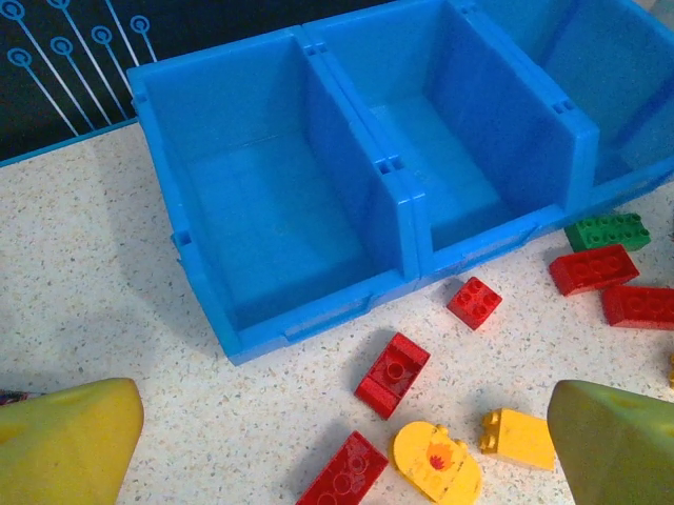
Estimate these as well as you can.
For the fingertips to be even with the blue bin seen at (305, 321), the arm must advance 173 mm.
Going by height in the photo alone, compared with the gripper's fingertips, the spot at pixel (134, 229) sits higher.
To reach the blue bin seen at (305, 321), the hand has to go left.
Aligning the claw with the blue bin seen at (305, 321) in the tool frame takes 27 mm to the left and 106 mm down.
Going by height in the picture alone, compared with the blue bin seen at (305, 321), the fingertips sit lower.
